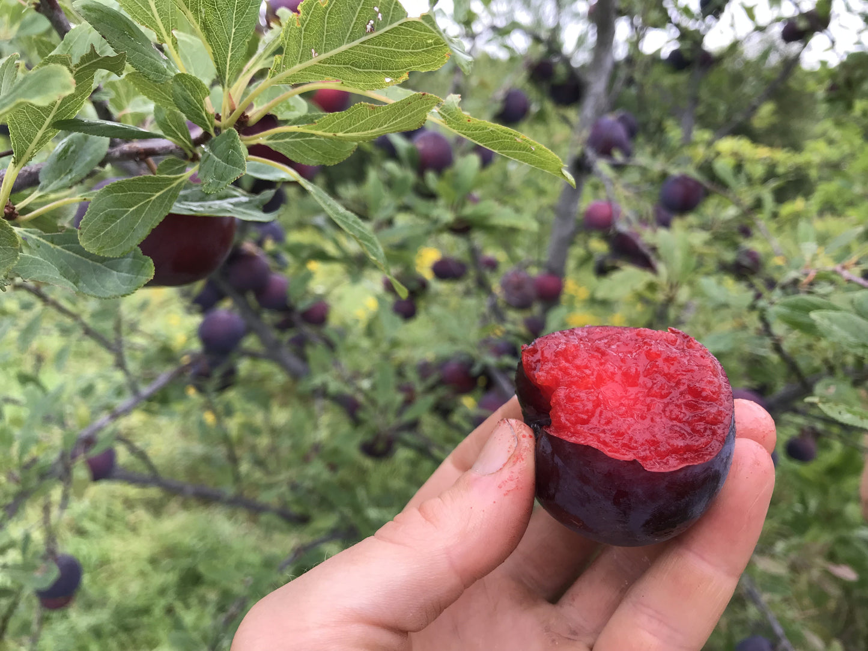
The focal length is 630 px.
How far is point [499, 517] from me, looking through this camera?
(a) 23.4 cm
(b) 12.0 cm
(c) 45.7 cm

(b) 12.0 cm

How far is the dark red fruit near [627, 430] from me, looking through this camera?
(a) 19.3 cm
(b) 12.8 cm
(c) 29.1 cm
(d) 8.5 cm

(b) 12.8 cm

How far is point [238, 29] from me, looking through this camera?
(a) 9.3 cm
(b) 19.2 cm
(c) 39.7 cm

(a) 9.3 cm

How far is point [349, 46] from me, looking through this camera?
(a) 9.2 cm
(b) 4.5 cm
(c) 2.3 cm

(a) 9.2 cm

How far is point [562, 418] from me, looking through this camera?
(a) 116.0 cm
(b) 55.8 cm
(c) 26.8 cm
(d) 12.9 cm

(d) 12.9 cm

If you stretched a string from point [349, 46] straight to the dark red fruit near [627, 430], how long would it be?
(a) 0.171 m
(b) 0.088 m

(b) 0.088 m

